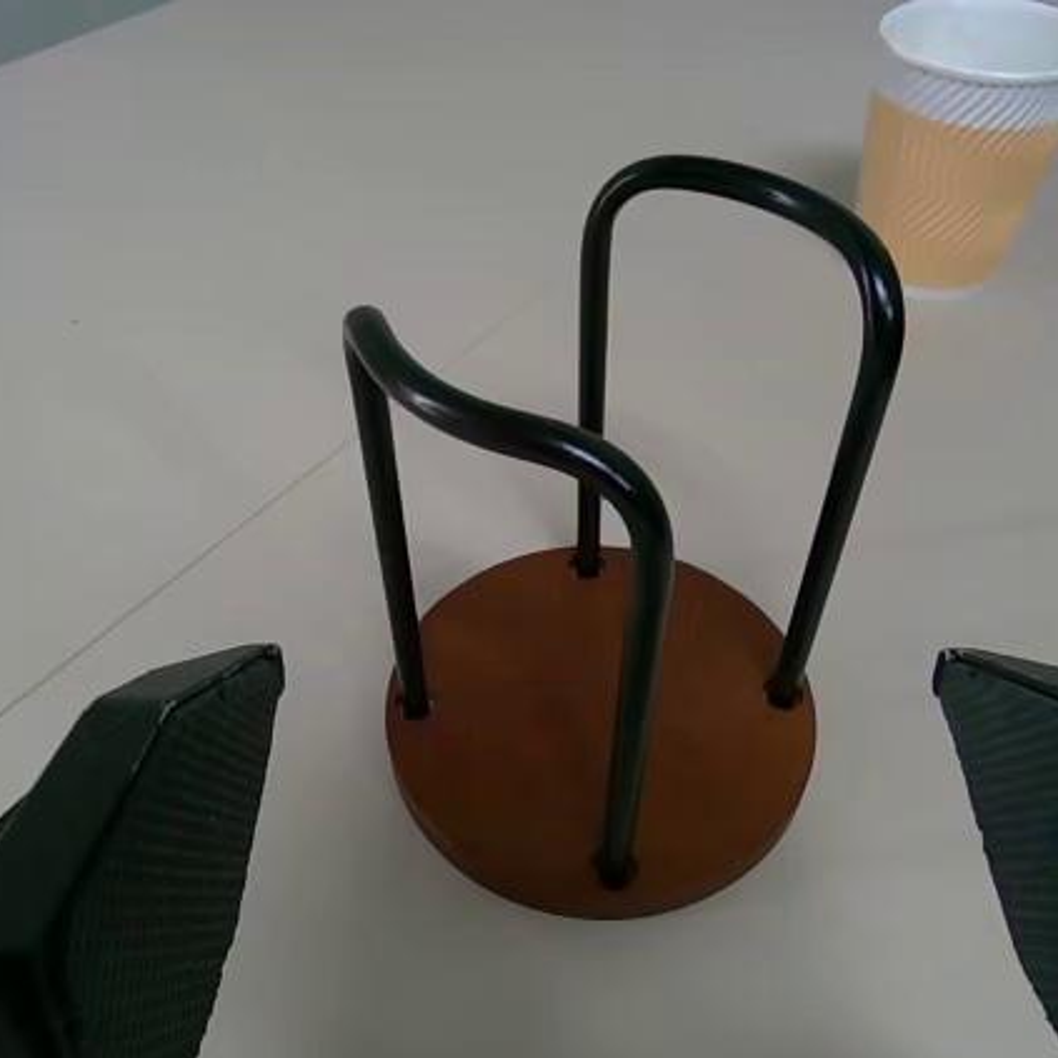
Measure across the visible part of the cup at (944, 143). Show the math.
Actual span ≈ 6.3 cm
Opposite edges: (866, 133), (1054, 158)
Span in the image = √((1054 − 866)² + (158 − 133)²) = 190 px
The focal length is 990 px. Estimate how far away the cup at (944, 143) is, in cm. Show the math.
Depth = focal length × actual span ÷ span in the image = 990 × 6.3 ÷ 190 = 32.8 cm
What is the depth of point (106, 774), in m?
0.07
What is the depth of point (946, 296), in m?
0.37
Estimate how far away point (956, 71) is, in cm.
30.7
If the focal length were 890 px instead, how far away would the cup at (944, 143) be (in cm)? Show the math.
Depth = focal length × actual span ÷ span in the image = 890 × 6.3 ÷ 190 = 29.5 cm
